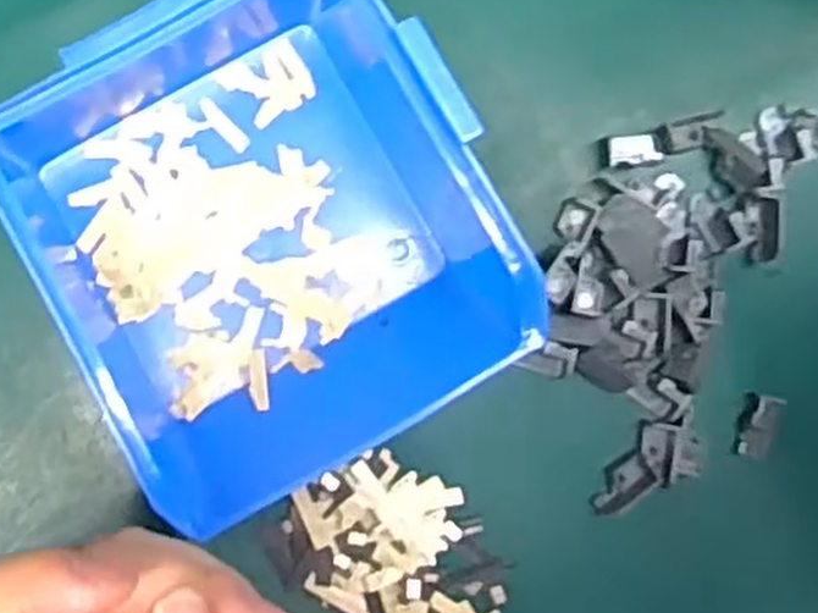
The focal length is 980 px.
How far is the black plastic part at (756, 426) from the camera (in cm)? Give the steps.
Endpoints: (767, 394), (744, 457)
Physical span ≈ 2.2 cm
Span in pixels = sqrt((767 - 744)^2 + (457 - 394)^2) = 67 px
Distance from the camera = focal length * physical span / span in pixels = 980 * 2.2 / 67 = 32.2 cm
